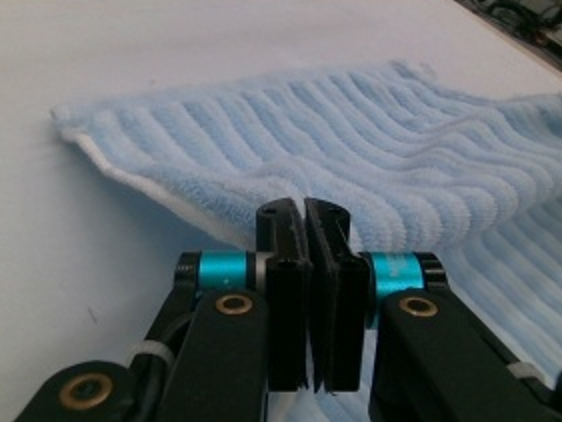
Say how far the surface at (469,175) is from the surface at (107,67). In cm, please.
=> 18.6 cm
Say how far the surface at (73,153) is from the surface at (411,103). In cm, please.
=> 21.5 cm
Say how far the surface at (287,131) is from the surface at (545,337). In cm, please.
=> 15.4 cm
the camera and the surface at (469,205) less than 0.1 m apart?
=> No
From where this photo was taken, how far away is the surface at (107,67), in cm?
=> 21.7 cm or so.
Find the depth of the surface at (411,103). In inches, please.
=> It's 11.6 in away.
